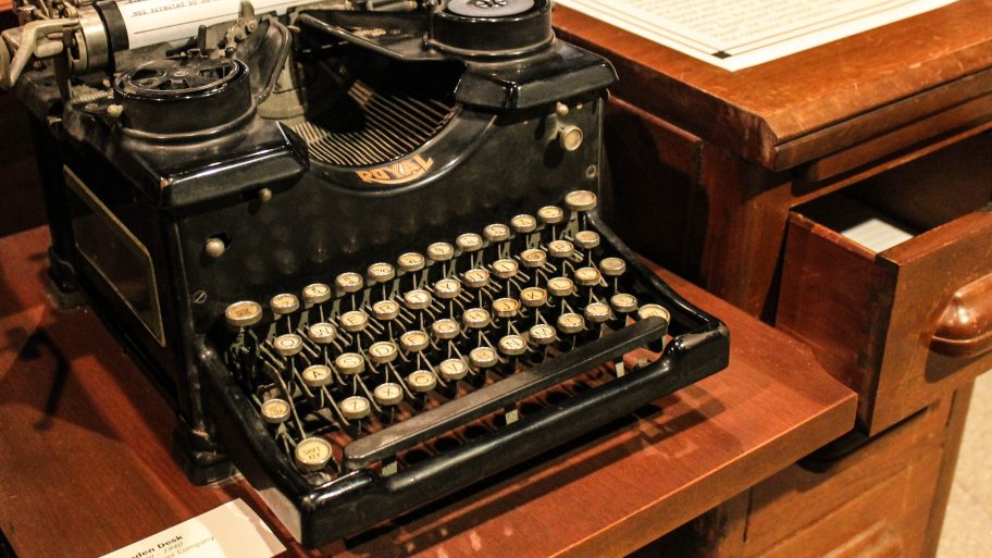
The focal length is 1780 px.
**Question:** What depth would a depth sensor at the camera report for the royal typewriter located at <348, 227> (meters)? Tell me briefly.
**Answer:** Approximately 0.937 metres.

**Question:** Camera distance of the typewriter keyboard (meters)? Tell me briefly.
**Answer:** 0.937 metres from the camera.

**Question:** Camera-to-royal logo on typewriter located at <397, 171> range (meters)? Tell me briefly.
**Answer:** Approximately 0.952 metres.

